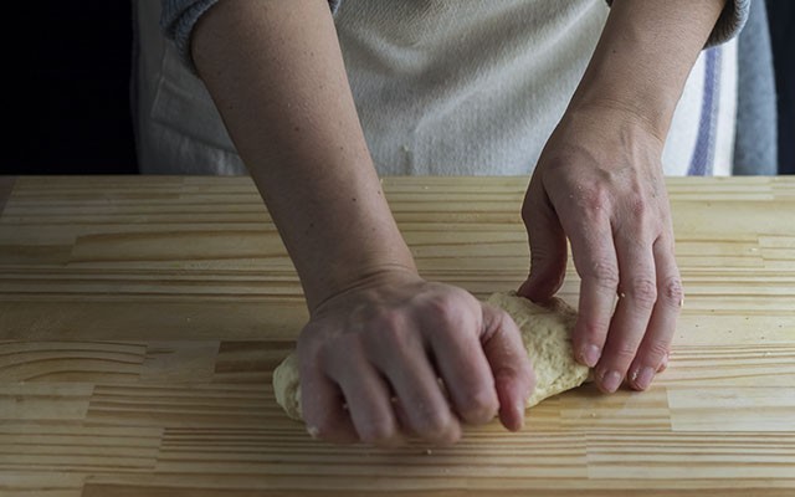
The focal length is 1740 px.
> Which object lies further away from the lens, the dough @ <534, 337> or the point at <162, 65>?
point at <162, 65>
> The point at <246, 393> — depth in mm?
915
> Guess how far the point at <331, 403> is from the lens. Report lengths in mm.
836
> Depth estimate for the point at <216, 400>, please. Report lengths in mm.
910
